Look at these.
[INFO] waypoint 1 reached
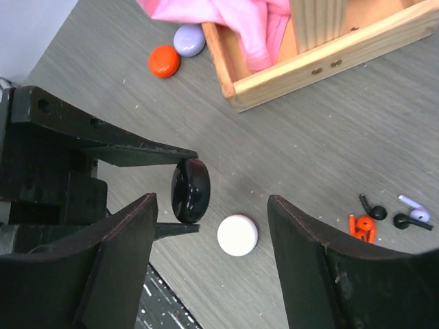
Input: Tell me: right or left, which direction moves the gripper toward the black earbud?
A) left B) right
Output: B
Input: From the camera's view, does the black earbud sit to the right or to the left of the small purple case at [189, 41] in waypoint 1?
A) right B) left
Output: A
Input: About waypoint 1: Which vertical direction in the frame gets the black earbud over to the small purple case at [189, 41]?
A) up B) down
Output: A
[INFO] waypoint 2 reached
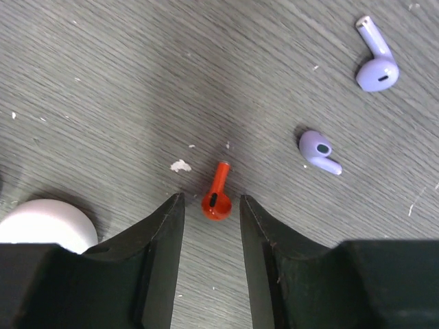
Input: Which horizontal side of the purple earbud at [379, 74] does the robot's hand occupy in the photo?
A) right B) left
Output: B
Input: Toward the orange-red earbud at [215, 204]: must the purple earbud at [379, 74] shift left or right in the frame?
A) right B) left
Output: B
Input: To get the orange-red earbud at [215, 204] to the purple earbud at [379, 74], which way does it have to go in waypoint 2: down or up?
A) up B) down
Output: A
